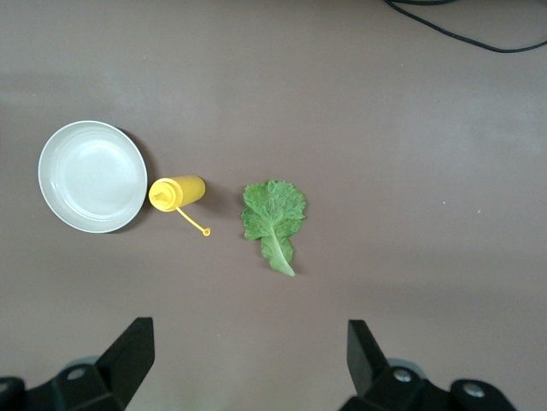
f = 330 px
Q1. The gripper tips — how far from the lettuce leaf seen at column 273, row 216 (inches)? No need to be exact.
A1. around 17 in

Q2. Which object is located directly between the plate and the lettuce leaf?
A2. The yellow bottle is between the plate and the lettuce leaf.

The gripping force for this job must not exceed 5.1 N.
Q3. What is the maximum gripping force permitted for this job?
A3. 5.1 N

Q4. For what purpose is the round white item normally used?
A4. Serving or holding food

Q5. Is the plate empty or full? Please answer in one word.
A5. Empty

